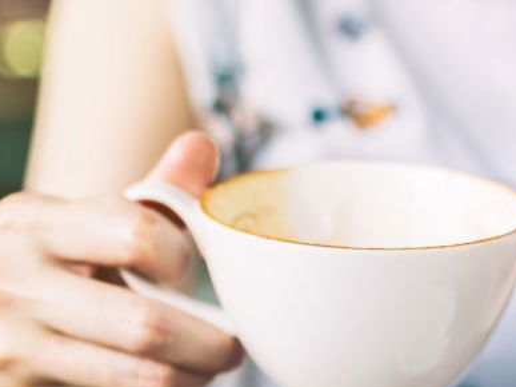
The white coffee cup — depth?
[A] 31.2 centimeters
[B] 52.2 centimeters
[B] 52.2 centimeters
